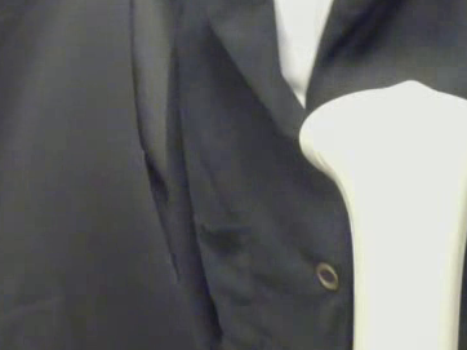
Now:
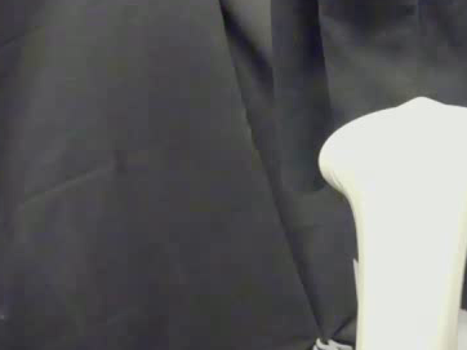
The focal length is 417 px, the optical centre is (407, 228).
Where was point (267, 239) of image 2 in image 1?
out of view
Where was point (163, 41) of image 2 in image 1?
[97, 192]
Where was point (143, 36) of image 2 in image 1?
[82, 187]
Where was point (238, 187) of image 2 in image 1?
[165, 318]
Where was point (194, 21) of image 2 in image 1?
[121, 174]
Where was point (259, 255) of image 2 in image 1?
out of view
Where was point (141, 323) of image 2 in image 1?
out of view
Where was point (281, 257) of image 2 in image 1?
out of view
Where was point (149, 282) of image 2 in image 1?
out of view
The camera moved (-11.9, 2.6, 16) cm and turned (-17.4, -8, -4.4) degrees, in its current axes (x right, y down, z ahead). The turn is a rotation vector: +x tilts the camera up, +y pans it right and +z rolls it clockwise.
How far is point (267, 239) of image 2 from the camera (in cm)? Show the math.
Match in image 1: out of view, so can't triangulate
Estimated depth ≈ 95.1 cm
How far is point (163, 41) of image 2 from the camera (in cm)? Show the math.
Match in image 1: (97, 192)
Lens distortion: too large to triangulate
Estimated depth ≈ 60.0 cm
